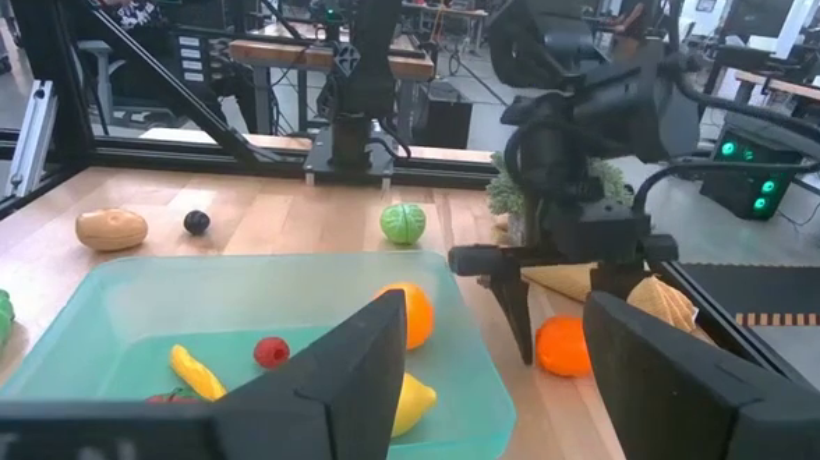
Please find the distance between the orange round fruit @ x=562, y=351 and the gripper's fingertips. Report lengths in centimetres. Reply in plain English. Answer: The distance from the fingertips to the orange round fruit @ x=562, y=351 is 26.9 centimetres.
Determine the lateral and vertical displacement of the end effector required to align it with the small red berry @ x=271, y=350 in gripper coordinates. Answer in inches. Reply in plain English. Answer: To center the small red berry @ x=271, y=350 on the tool axis, the gripper moves 5.5 inches left and 5.4 inches down.
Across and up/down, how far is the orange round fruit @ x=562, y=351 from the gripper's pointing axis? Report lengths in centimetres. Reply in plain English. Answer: The alignment correction needed for the orange round fruit @ x=562, y=351 in the end effector's frame is 8.2 centimetres right and 15.1 centimetres down.
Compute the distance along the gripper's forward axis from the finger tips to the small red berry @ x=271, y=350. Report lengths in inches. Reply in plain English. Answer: The axial distance from the jaws to the small red berry @ x=271, y=350 is 7.3 inches.
